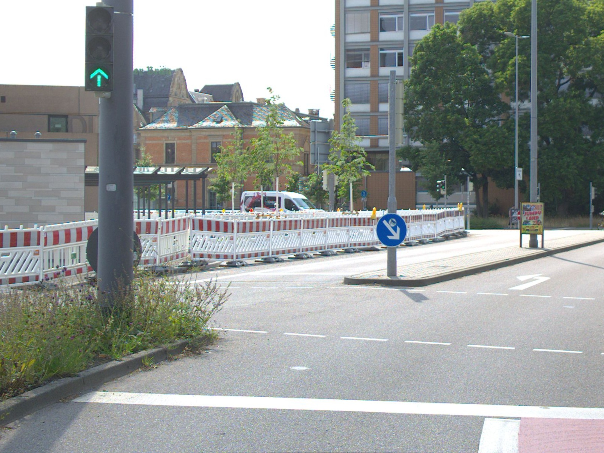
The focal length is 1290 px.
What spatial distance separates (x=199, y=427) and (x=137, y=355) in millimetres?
2950

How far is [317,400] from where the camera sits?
9.67m

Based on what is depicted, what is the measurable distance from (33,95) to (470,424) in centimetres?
6104

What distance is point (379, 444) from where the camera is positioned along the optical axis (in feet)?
26.4

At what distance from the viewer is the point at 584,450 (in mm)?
8082

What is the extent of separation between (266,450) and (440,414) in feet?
6.33

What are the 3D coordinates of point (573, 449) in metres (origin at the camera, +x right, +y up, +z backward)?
(1.71, -1.39, -8.10)

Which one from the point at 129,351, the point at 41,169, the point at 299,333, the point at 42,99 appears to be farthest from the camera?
the point at 42,99

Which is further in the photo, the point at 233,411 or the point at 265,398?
the point at 265,398

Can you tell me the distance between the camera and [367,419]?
8.94 meters

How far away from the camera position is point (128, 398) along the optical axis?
31.3 feet

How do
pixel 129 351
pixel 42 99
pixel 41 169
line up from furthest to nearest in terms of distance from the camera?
pixel 42 99 > pixel 41 169 > pixel 129 351

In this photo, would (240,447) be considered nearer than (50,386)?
Yes

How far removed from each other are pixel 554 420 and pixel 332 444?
77.0 inches

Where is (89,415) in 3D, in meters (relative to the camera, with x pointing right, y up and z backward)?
(-1.45, -1.28, -8.84)

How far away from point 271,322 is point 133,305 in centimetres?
369

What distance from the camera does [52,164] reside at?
30505 mm

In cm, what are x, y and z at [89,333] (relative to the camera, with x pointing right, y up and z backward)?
(-167, -84, -1021)

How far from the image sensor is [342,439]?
8.16 metres

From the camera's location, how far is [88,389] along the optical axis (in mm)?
9707

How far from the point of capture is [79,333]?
10507mm

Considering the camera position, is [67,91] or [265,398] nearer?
[265,398]

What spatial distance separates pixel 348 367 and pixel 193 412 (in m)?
2.81
